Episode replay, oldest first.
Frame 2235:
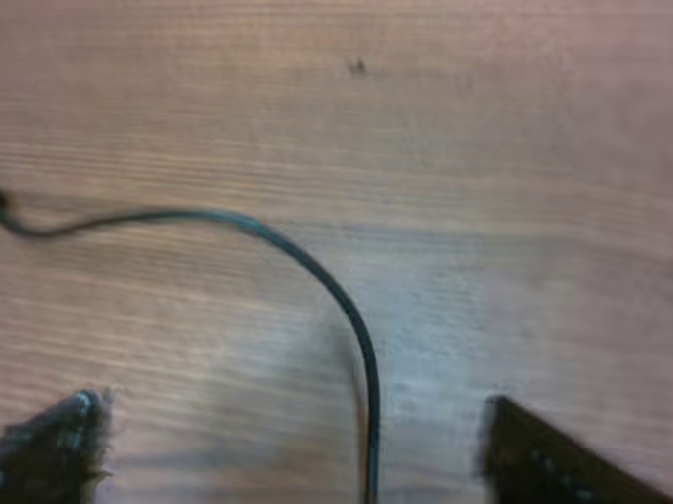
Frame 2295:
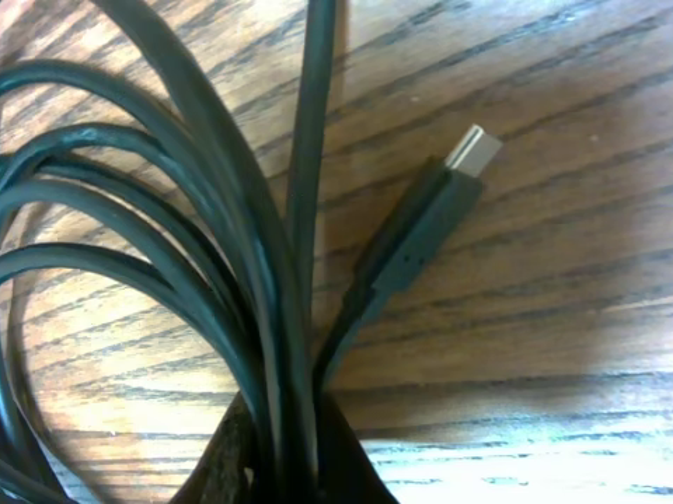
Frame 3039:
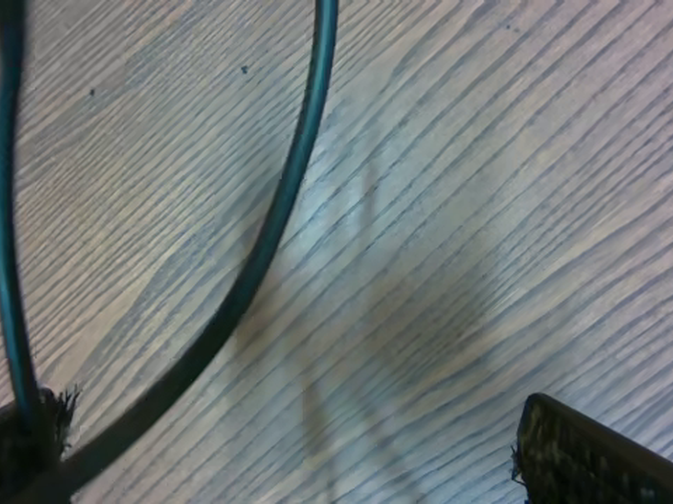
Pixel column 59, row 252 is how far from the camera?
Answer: 22.9 cm from the camera.
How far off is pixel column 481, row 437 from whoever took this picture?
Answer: 21.4 cm or so.
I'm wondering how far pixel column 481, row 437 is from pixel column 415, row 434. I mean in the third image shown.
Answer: Around 3.0 cm, point to point.
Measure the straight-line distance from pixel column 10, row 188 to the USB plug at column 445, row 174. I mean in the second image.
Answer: Best guess: 8.9 cm.
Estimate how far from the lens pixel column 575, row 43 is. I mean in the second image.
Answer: It's about 6.8 cm away.
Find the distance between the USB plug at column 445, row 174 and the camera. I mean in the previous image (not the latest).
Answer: The camera is 7.3 cm from the USB plug at column 445, row 174.
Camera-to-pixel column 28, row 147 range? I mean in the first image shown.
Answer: Depth: 20.8 cm.
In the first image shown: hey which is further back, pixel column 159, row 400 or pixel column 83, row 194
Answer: It's pixel column 83, row 194.
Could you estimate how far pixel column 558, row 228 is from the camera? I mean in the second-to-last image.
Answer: Roughly 7.6 cm from the viewpoint.
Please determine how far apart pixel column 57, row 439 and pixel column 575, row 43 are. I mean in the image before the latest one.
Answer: About 15.4 cm.
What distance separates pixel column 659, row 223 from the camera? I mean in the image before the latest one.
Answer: Looks like 7.2 cm.
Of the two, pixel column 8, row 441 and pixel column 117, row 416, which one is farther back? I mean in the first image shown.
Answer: Pixel column 117, row 416 is the farther one.
